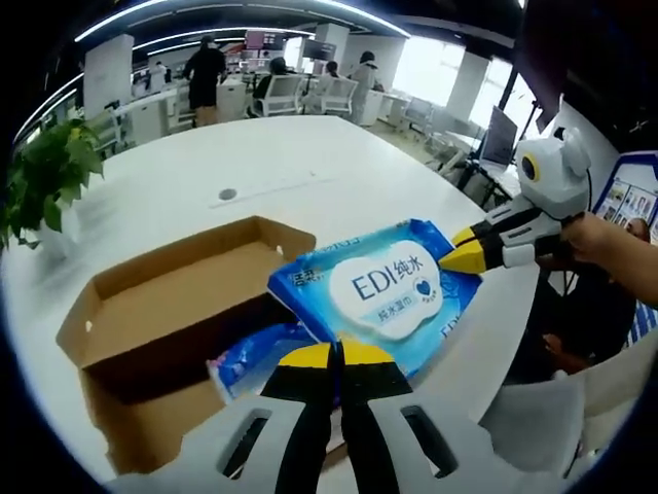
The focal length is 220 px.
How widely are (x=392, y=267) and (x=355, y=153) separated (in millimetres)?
596

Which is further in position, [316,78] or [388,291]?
[316,78]

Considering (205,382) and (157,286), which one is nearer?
(205,382)

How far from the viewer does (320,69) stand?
2663 mm

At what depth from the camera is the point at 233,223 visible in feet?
0.96

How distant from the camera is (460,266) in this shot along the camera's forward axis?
18.4 centimetres

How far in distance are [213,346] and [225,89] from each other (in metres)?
2.96

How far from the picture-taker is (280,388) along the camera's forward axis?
0.06 m

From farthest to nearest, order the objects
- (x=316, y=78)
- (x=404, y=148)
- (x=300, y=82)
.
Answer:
(x=404, y=148), (x=316, y=78), (x=300, y=82)

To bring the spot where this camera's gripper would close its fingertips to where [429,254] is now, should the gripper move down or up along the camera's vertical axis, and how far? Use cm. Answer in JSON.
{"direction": "up", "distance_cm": 4.1}

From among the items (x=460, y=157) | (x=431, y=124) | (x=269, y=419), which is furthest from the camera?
(x=431, y=124)

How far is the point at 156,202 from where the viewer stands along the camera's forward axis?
0.35 m

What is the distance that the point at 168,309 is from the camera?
18.3 cm

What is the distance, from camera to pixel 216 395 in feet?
0.56

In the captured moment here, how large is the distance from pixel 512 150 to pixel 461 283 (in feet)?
3.33

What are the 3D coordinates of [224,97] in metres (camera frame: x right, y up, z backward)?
(-1.412, 1.857, -1.988)

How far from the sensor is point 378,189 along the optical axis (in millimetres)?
531

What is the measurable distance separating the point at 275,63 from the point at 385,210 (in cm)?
238.2

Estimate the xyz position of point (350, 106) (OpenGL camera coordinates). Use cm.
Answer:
(19.2, 204.2, -273.4)

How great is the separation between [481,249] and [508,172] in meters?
0.97

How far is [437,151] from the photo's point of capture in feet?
7.13

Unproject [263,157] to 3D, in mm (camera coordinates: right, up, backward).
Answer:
(-204, 243, -547)

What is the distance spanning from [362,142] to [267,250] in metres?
0.67

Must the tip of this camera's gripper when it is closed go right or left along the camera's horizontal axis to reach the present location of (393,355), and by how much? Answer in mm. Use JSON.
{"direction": "right", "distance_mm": 41}

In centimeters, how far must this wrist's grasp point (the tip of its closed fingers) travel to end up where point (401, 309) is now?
5.7

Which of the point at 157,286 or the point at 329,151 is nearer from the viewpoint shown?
the point at 157,286

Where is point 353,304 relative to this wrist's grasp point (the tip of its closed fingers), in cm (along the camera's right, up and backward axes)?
(1.3, 1.1, -1.8)
